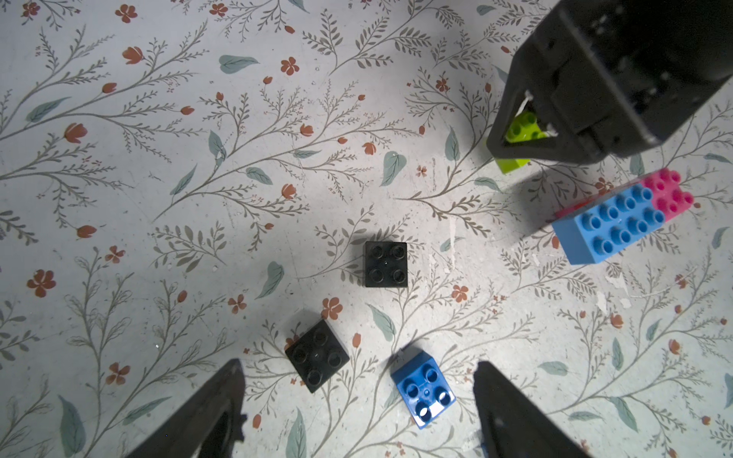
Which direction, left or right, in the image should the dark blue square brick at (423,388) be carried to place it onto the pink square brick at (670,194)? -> Right
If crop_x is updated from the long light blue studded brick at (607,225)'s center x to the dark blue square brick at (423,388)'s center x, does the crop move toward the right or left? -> Left
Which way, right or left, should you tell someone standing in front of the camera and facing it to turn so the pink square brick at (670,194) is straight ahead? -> Left
